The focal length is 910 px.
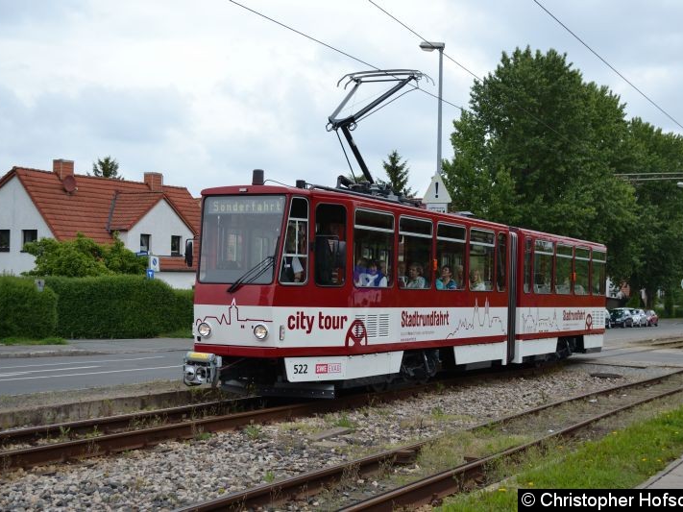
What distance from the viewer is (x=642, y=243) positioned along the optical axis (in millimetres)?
61523

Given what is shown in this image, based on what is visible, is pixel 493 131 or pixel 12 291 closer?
pixel 12 291

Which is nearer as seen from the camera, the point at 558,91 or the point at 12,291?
the point at 12,291

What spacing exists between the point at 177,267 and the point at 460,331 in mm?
33611

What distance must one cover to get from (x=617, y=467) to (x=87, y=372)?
13781 millimetres

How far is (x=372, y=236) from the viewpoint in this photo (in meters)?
14.2

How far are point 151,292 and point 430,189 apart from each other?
51.6ft

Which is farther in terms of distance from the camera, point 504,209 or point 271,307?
point 504,209

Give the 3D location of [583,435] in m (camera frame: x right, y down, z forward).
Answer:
(3.23, 2.40, 12.16)

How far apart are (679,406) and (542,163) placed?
3573 cm

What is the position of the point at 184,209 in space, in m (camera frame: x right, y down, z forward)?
(-9.18, -2.70, 53.32)

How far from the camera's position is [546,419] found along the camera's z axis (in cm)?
1371

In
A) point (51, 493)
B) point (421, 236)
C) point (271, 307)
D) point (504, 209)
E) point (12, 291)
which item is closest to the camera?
point (51, 493)

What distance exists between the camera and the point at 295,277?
1298cm

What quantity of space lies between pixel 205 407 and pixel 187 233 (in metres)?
38.5

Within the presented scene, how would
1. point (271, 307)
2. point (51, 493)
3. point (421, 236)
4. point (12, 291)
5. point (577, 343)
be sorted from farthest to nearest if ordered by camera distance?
point (12, 291)
point (577, 343)
point (421, 236)
point (271, 307)
point (51, 493)

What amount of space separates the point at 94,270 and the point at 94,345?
22.7ft

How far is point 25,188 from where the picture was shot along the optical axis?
1798 inches

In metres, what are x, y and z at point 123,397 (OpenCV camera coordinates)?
(-3.17, 2.05, 13.23)

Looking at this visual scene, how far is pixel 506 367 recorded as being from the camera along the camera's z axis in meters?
22.0

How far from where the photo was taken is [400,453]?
387 inches

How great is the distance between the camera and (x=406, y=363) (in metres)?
15.8

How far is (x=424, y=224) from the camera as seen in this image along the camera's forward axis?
15691 millimetres
